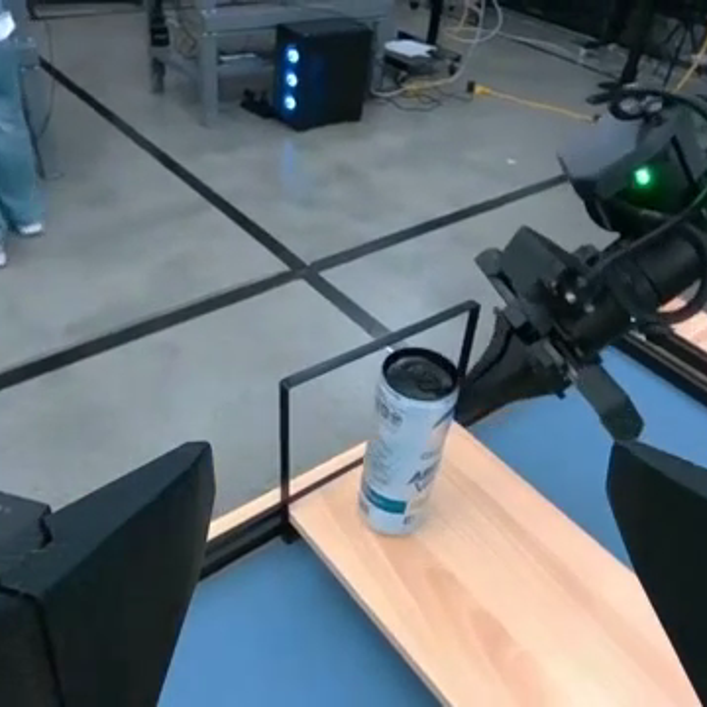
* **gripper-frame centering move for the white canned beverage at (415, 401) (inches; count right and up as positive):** [1.2, -4.7]
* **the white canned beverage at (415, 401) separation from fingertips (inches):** 13.0
